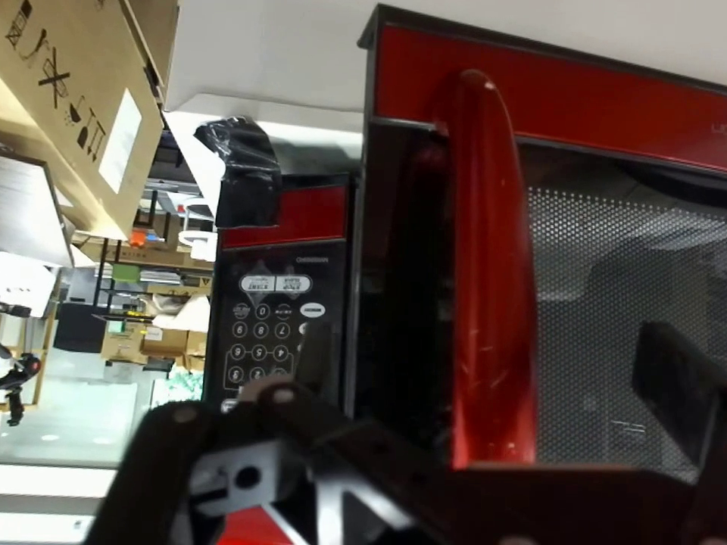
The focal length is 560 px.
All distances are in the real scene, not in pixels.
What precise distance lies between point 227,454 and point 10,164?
3.498 feet

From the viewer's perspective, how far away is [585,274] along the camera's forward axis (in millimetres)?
231

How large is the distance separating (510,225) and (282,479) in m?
0.10

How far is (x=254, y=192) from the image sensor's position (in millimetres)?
403

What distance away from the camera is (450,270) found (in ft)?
0.59

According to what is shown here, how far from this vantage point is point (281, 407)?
0.11 metres

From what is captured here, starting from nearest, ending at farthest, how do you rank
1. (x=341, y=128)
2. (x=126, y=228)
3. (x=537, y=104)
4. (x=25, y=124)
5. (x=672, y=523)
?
1. (x=672, y=523)
2. (x=537, y=104)
3. (x=341, y=128)
4. (x=25, y=124)
5. (x=126, y=228)

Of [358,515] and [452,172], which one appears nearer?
[358,515]

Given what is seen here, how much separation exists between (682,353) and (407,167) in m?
0.12

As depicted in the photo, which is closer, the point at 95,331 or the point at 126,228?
the point at 126,228

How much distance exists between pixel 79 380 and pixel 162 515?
529.5cm

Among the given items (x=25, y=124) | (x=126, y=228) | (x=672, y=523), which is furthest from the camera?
(x=126, y=228)

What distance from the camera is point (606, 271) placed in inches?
9.18

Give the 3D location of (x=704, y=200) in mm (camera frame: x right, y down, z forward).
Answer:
(155, -33, 248)

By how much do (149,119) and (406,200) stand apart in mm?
1435

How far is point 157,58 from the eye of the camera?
142.1 centimetres

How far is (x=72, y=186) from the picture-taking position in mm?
1171

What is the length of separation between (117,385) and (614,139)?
5160 mm

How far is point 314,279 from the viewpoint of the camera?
390 millimetres

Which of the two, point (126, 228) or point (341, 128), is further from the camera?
point (126, 228)

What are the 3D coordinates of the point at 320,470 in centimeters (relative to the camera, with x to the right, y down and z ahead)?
(-0.7, 3.4, 9.5)

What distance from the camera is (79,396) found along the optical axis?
15.513 ft

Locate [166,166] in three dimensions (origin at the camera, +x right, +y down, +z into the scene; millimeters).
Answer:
(-953, -517, 2742)
